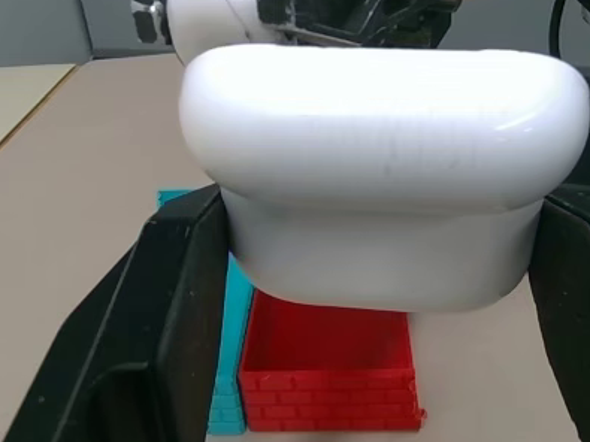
distance the spot at 374,38 to the case at 383,169 (cm): 3
camera range to the case at 383,169 (cm): 7
viewer distance to the spot at 251,151 (cm): 7
the spot at 27,130 camera depth (cm): 54
farther from camera (the spot at 156,412 vs the spot at 374,38): spot at 374,38
point-to-point distance the spot at 378,9–the spot at 272,275 (cm): 5
